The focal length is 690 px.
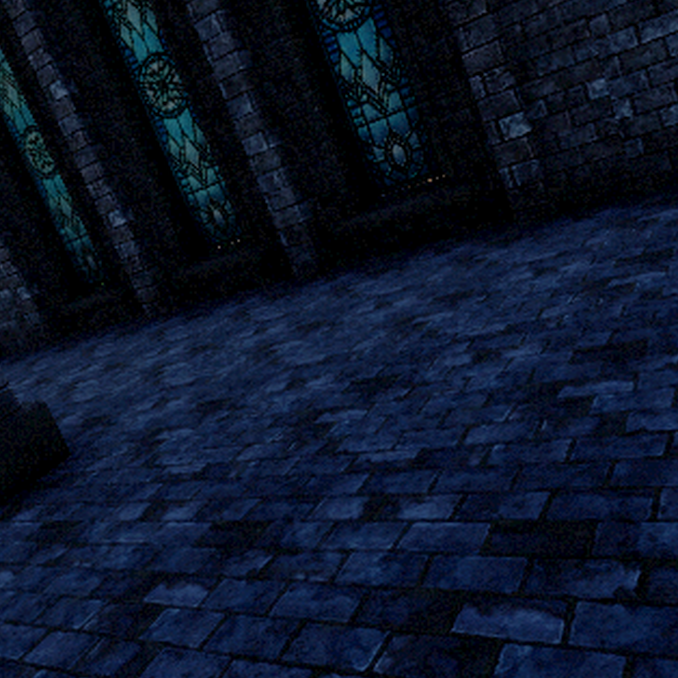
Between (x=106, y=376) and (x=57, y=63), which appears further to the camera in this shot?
(x=57, y=63)

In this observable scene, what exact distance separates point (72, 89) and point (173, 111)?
157cm

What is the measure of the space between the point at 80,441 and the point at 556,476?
13.9ft

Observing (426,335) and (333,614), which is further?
(426,335)

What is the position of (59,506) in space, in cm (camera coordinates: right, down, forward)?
(-181, 106, 456)

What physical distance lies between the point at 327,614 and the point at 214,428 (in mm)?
2465

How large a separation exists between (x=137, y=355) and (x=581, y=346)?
588 cm

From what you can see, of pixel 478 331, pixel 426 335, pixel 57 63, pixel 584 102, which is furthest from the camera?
pixel 57 63

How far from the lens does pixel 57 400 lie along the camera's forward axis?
25.0ft

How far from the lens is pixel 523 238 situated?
6611 millimetres

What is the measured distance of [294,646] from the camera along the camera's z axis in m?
2.44

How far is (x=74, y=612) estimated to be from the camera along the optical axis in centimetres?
323

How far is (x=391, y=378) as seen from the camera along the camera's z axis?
445 centimetres

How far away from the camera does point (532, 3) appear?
629cm

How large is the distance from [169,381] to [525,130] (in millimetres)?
4259

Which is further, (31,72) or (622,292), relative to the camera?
(31,72)

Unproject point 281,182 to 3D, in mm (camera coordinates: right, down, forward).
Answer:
(-705, -1959, 8416)

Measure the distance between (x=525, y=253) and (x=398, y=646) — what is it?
443 cm

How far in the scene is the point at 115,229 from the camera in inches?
401

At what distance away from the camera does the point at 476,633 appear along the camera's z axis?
2184 mm

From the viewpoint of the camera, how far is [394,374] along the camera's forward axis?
4.51m

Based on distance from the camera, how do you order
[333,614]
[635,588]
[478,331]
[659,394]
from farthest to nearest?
[478,331], [659,394], [333,614], [635,588]

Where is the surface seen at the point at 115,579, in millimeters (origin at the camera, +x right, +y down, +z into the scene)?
(-1059, 1127, 3361)
